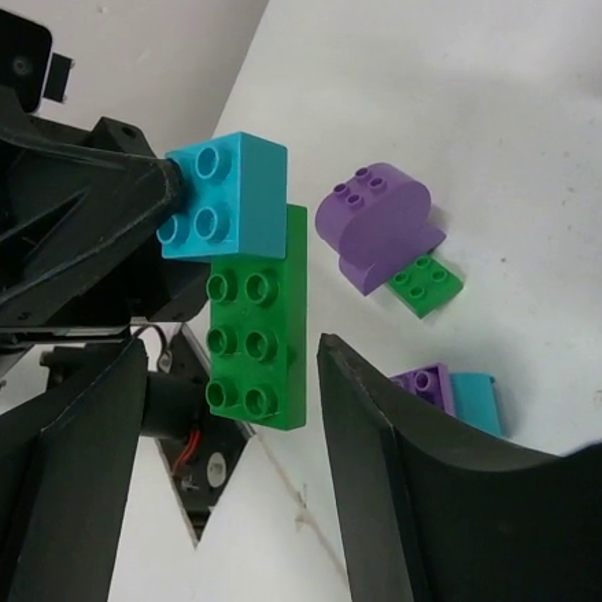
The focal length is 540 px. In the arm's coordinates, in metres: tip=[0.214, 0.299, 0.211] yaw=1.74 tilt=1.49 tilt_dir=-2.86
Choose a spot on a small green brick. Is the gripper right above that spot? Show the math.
Small green brick: at (255, 340)
Spot straight below the gripper: (255, 353)
Gap right in the image ≈ -0.001 m
Gap up in the image ≈ 0.004 m
Image right, in the arm's axes = (cos(yaw), sin(yaw)) = (cos(1.74), sin(1.74)) = (-0.168, 0.986)
Image up, in the arm's axes = (-sin(yaw), cos(yaw)) = (-0.986, -0.168)
Move = gap right × image right + gap up × image up = -0.001 × (-0.168, 0.986) + 0.004 × (-0.986, -0.168) = (-0.004, -0.002) m
Goal = tip + move = (0.214, 0.299) + (-0.004, -0.002) = (0.210, 0.297) m
Distance to move = √((-0.004)² + (-0.002)²) = 0.004 m
Lined up (within 0.02 m)? 0.004 < 0.02, so yes
